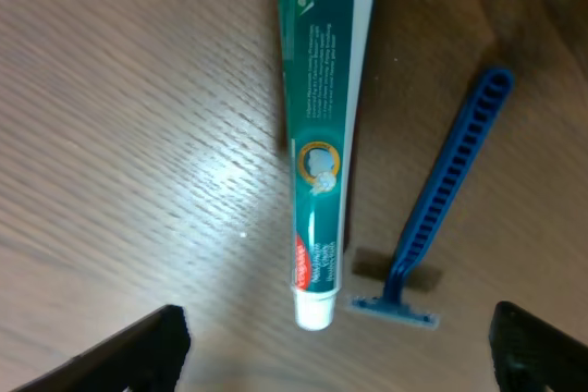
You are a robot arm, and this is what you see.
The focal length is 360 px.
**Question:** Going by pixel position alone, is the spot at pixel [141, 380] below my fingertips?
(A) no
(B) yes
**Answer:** B

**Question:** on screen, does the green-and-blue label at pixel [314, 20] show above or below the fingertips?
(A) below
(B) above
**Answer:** B

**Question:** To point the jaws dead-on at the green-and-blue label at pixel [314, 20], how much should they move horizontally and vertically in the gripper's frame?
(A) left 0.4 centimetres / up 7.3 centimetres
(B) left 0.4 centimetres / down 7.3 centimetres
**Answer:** A

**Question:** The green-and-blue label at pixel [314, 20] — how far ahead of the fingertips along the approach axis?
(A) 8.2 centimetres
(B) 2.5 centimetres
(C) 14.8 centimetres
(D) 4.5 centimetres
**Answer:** D

